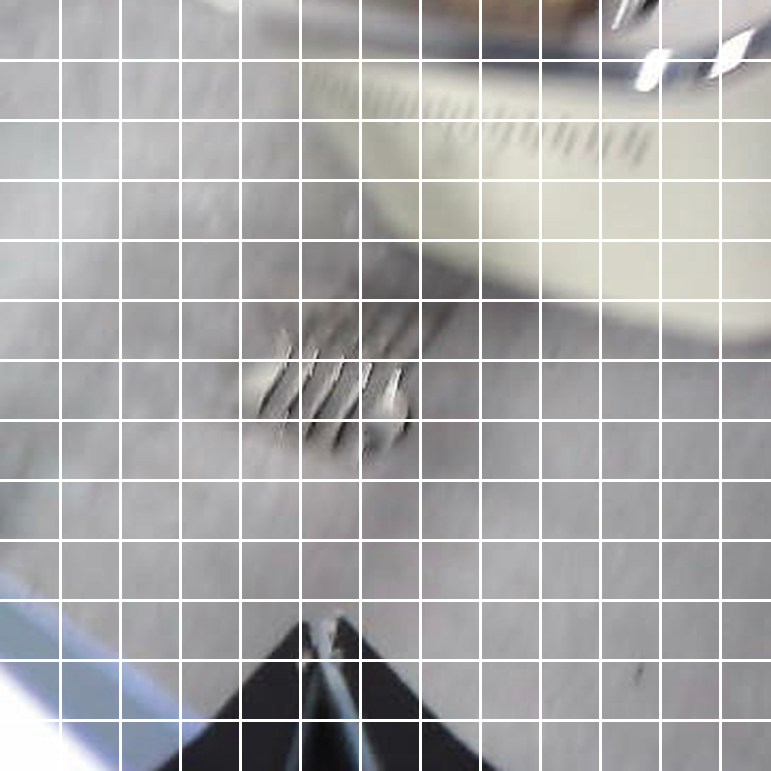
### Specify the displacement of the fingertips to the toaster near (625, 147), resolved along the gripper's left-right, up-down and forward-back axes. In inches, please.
4.1 in right; 2.1 in up; 9.6 in forward

